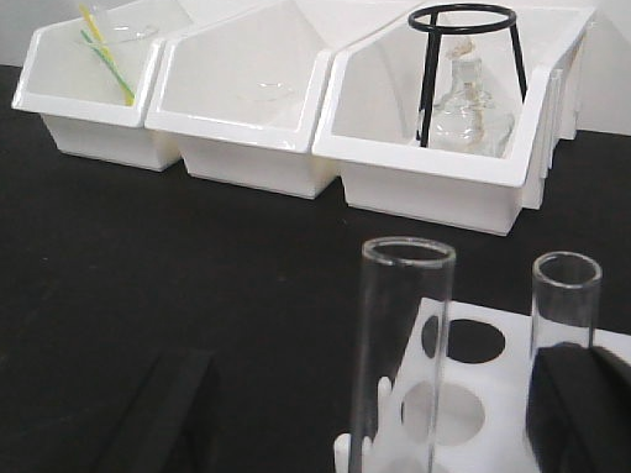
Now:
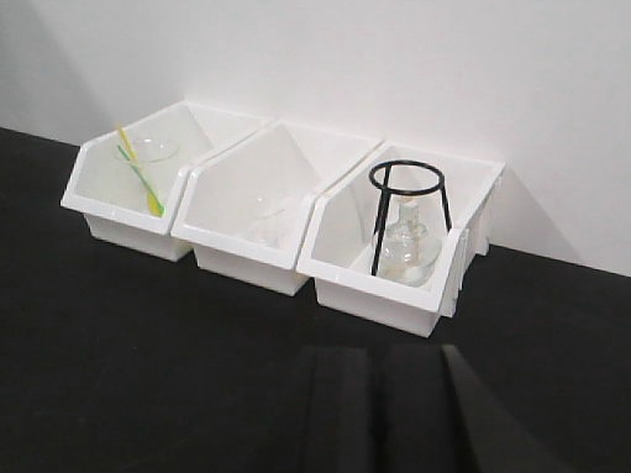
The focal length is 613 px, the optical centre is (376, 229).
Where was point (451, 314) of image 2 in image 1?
[537, 204]
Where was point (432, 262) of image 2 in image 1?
[504, 139]
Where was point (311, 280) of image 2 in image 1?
[337, 178]
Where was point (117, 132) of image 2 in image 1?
[83, 18]
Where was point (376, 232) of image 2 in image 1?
[422, 102]
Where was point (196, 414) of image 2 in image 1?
[170, 347]
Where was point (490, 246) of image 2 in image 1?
[578, 130]
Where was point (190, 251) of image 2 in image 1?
[179, 156]
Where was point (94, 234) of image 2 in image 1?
[61, 147]
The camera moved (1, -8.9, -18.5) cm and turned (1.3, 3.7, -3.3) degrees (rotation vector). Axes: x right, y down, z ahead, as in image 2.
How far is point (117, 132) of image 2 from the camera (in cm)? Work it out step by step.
Match in image 1: (83, 18)
Lens distortion: small
Without the rotation = (83, 18) rotated by (-1.3, -3.7, 3.3) degrees = (48, 9)
Parallax in y = 9 − 132 = -123 px
Pixels from centre = 9 − 229 = -220 px
Depth = (focal length × move down − pixels from centre × move ahead) / parallax = (613 × (-8.9) − (-220) × (-18.5)) / (-123) = (-5455.7 − 4070) / (-123) = -9525.7 / (-123) = 77.4 cm
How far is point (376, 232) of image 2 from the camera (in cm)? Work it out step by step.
Match in image 1: (422, 102)
Lens distortion: small
Without the rotation = (422, 102) rotated by (-1.3, -3.7, 3.3) degrees = (389, 119)
Parallax in y = 119 − 232 = -113 px
Pixels from centre = 119 − 229 = -110 px
Depth = (focal length × move down − pixels from centre × move ahead) / parallax = (613 × (-8.9) − (-110) × (-18.5)) / (-113) = (-5455.7 − 2035) / (-113) = -7490.7 / (-113) = 66.3 cm
